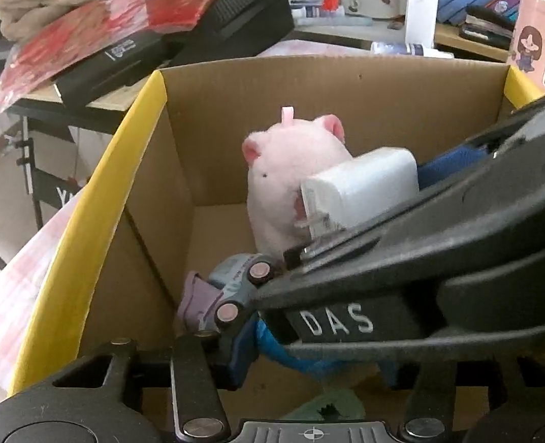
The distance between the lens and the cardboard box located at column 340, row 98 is 228 mm.
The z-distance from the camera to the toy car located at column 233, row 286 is 192 mm.
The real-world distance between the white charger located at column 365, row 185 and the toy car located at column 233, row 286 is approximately 85 mm.
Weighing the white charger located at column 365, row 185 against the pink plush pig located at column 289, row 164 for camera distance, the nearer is the white charger.
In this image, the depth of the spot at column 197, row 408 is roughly 68 mm.
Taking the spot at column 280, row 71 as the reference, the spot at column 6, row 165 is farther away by 1567 mm.
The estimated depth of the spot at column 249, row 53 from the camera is 521 mm.
